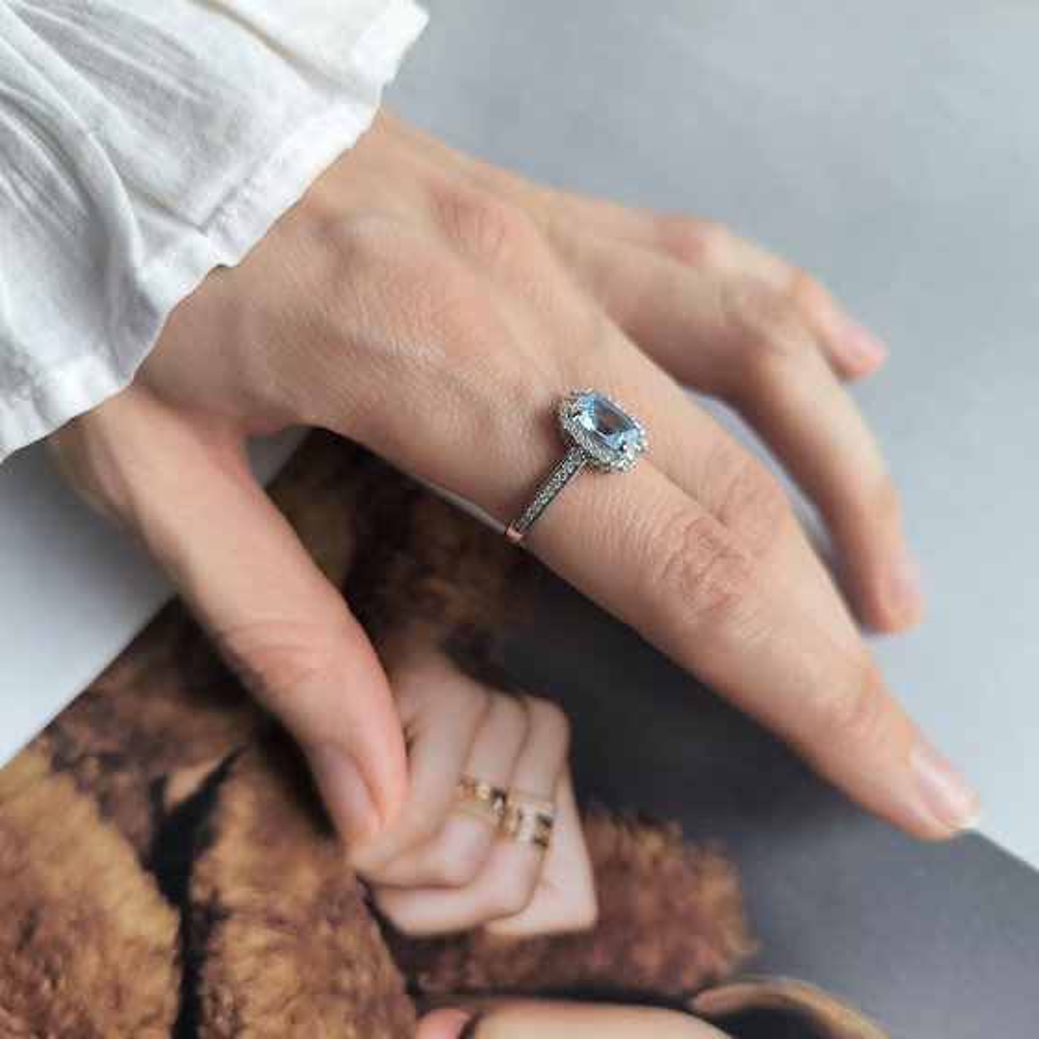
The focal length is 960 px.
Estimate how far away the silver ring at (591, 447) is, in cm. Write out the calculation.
Edge pixels: (505, 531), (646, 435)
Physical size ≈ 2.2 cm
Apparent size = √((646 - 505)² + (531 - 435)²) = 171 px
Depth = focal length · physical size / apparent size = 960 · 2.2 / 171 = 12.4 cm
